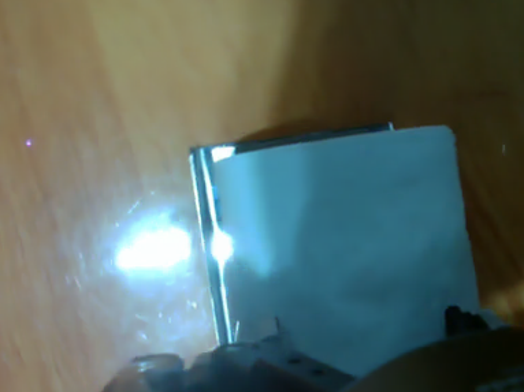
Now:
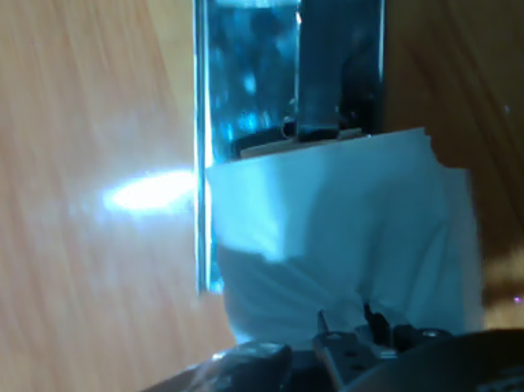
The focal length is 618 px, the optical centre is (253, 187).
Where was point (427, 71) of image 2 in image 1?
hidden
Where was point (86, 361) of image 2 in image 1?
out of view
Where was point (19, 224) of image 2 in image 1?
out of view
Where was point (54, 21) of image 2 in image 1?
[41, 212]
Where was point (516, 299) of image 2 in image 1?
out of view
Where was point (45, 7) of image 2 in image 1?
[31, 198]
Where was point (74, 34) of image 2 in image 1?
[63, 226]
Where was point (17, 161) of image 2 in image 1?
[2, 367]
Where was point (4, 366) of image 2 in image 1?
out of view
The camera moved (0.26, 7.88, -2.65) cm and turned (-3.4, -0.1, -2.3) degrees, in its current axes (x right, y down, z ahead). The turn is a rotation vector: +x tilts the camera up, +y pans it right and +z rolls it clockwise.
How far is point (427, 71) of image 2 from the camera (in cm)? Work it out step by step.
Match in image 1: hidden, so can't triangulate
Estimated depth ≈ 34.2 cm
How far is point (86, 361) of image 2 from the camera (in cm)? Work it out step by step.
Match in image 1: out of view, so can't triangulate
Estimated depth ≈ 34.7 cm
